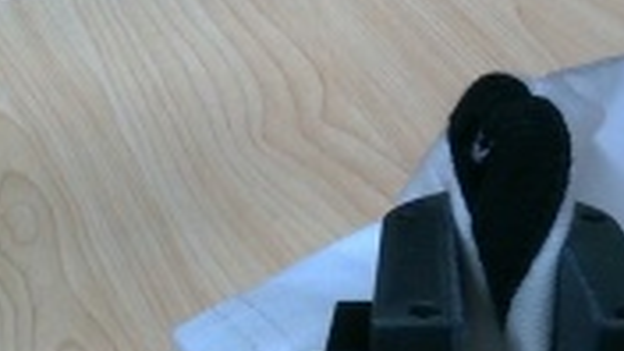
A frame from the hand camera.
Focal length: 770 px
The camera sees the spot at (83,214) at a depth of 30 cm.
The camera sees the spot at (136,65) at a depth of 37 cm.
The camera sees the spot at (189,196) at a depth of 30 cm.
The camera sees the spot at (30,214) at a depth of 31 cm.
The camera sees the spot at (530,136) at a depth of 10 cm.
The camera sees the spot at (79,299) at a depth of 27 cm.
